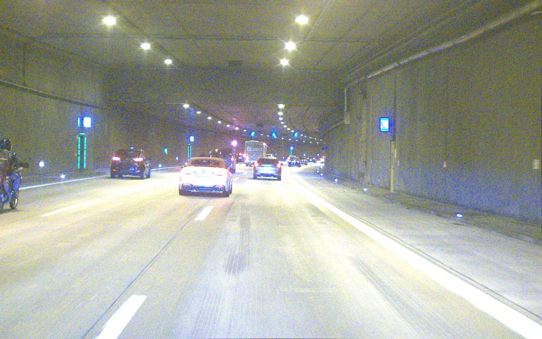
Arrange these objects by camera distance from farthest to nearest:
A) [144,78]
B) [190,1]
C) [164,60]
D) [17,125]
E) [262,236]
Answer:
[144,78] → [164,60] → [17,125] → [190,1] → [262,236]

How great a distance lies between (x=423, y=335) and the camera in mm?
8317

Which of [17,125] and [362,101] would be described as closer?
[17,125]

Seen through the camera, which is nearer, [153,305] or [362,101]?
[153,305]

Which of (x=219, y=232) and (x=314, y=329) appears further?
(x=219, y=232)

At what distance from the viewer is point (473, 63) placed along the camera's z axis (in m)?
28.3

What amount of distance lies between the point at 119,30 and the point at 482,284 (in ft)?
101

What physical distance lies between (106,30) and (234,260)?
27937 millimetres

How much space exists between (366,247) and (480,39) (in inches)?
504

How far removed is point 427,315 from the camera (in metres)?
9.25

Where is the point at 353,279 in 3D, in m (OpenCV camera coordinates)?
(1.05, 1.39, 11.96)

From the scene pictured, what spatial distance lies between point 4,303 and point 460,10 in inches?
773

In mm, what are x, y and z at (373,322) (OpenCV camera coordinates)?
(965, 1427, 8905)

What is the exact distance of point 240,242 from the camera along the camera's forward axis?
16.8 metres

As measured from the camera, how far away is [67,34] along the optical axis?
1645 inches

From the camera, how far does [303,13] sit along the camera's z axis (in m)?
32.6

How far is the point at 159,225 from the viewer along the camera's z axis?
19.8 metres

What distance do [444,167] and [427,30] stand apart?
15.1ft

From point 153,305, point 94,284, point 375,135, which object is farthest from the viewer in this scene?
point 375,135

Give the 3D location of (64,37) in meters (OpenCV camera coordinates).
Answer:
(-8.82, -5.51, 41.73)

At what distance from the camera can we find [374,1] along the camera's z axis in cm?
2932

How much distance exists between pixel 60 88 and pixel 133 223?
28510 mm

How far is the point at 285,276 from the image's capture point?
1214 centimetres
